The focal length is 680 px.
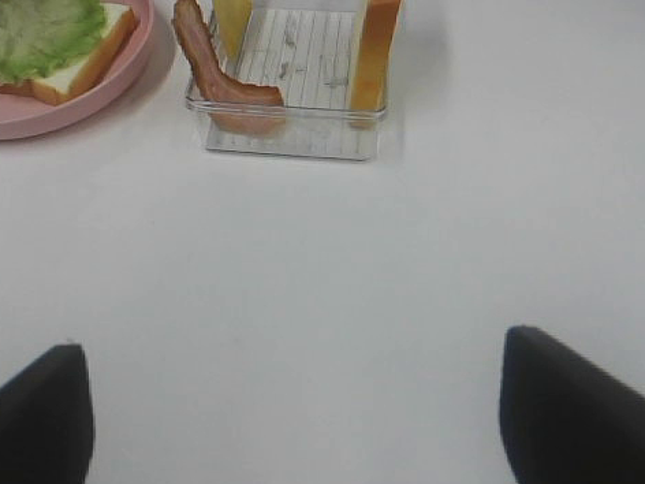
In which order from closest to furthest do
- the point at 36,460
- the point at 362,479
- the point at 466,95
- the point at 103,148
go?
1. the point at 36,460
2. the point at 362,479
3. the point at 103,148
4. the point at 466,95

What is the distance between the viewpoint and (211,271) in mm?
411

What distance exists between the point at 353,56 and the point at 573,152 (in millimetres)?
164

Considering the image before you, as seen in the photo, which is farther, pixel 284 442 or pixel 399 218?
pixel 399 218

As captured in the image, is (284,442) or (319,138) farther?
(319,138)

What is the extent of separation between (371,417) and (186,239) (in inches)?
6.18

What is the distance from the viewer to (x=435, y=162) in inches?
18.44

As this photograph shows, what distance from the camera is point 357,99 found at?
18.23 inches

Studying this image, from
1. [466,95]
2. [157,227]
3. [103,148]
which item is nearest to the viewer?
[157,227]

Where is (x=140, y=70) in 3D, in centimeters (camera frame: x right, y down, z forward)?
(-13.6, -12.8, 49.9)

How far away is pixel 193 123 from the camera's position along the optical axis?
0.49 metres

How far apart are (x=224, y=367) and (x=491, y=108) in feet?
0.89

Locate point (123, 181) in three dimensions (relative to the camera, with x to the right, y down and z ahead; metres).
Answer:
(-0.134, -0.041, 0.453)

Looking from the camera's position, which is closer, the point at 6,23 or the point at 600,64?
the point at 6,23

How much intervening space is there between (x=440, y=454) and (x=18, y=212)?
29.6cm

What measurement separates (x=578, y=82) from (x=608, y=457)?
476mm

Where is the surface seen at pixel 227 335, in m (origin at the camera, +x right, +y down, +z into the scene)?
(-0.053, 0.053, 0.385)

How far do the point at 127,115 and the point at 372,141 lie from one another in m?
0.18

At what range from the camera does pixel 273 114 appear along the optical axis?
1.439ft

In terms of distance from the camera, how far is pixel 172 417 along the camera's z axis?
1.172ft

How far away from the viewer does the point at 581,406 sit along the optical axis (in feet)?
0.32

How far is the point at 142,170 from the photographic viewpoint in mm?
459

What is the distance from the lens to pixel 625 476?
0.285ft
